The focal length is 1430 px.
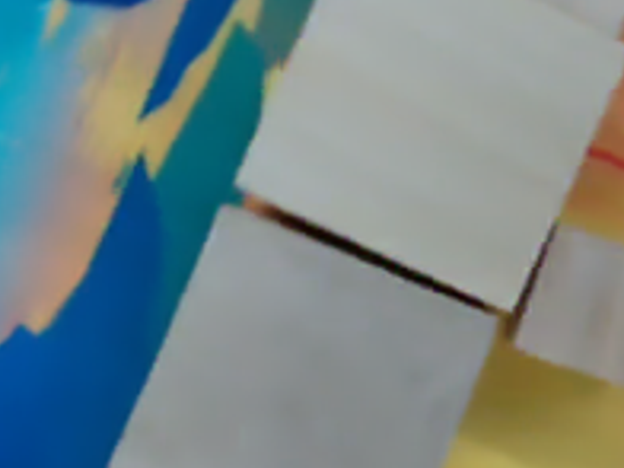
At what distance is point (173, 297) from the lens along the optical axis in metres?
0.345

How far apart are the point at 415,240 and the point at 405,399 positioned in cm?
3.1

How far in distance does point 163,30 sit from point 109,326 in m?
0.070

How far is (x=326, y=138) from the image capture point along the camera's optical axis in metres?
0.284

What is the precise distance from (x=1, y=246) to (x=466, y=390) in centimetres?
12.4

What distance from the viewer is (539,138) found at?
282 mm

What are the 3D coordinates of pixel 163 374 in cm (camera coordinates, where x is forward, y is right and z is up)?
(28.4, -2.8, -2.7)

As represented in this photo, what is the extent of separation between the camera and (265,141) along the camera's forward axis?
28.5 cm

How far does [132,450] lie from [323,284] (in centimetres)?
4.9

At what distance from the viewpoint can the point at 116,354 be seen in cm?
34.6

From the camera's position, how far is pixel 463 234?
0.283 metres

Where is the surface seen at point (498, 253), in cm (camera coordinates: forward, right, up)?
(28.2, 3.6, -0.4)

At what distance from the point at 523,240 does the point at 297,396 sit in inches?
2.12

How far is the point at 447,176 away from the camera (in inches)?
11.13

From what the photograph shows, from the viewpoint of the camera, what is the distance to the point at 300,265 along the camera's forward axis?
28.3cm

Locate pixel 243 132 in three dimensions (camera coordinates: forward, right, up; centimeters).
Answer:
(34.4, -1.6, 2.4)

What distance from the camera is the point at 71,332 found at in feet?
1.137

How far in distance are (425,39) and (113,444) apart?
0.127m
